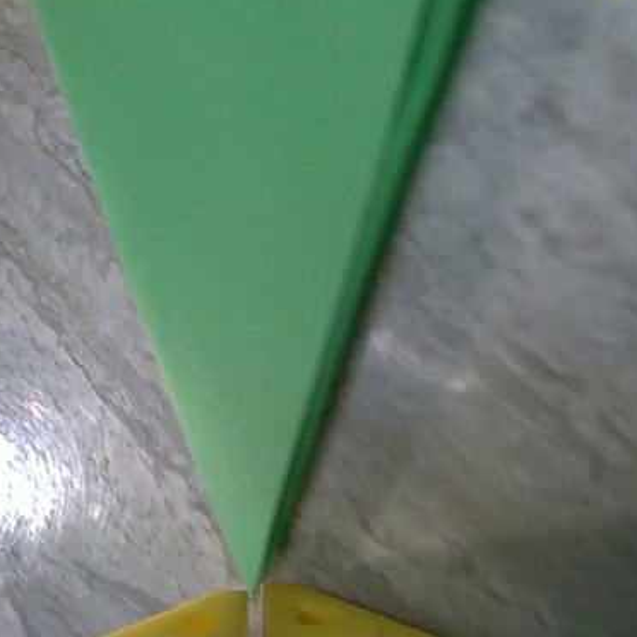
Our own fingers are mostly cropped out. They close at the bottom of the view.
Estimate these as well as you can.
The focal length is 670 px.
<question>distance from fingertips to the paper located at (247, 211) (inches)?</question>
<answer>2.2 inches.</answer>
